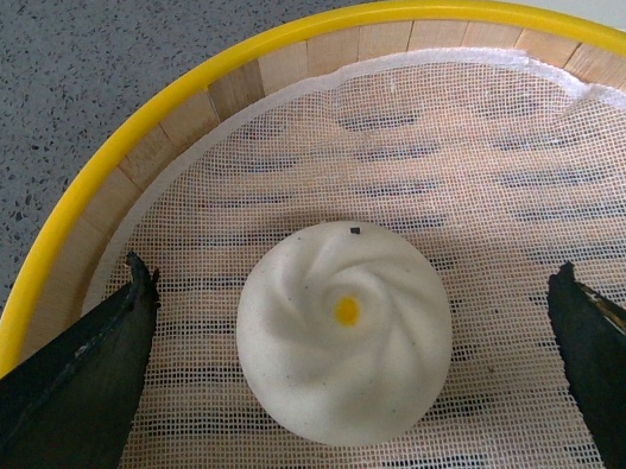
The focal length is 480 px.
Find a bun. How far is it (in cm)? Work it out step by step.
Pixel: (343, 333)
Edges: (344, 221), (344, 445)
Apparent span = 445 − 221 = 224 px
True span ≈ 5.4 cm
Distance = focal length × true span ÷ apparent span = 480 × 5.4 ÷ 224 = 11.6 cm
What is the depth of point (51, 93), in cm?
21.6
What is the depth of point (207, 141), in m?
0.15
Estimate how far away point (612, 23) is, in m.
0.22
